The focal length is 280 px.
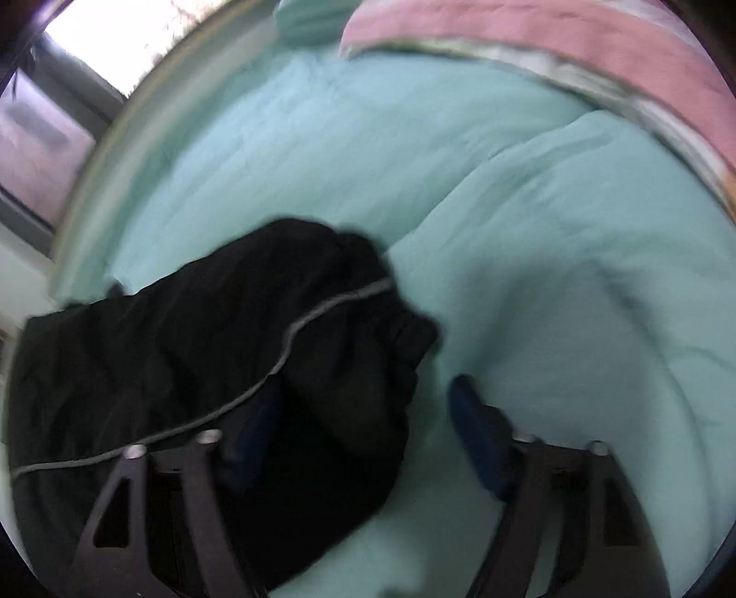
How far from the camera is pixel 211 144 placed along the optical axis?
38.5cm

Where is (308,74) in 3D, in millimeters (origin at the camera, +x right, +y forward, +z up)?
(-92, 322, 366)

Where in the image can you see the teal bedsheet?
(529, 258)

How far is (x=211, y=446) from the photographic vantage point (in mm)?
67

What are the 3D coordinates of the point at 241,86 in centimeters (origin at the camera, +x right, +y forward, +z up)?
(-27.4, 42.8, 48.4)

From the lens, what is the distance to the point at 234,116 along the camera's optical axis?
15.32 inches

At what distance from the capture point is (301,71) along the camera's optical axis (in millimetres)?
347

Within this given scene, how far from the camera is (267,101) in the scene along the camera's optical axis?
0.346 metres

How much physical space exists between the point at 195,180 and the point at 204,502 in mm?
451

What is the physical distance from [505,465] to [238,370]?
11.7cm

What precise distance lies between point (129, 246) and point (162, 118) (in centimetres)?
36.0

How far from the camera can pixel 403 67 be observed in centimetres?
19.3

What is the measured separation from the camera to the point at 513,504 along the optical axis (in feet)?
0.157

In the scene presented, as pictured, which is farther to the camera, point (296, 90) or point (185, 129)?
point (185, 129)

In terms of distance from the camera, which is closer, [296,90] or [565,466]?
[565,466]

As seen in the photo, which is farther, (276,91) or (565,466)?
(276,91)

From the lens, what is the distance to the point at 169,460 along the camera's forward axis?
0.061 meters

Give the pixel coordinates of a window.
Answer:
[51,106]

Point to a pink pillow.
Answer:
[575, 55]

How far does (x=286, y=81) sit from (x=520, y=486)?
1.815ft
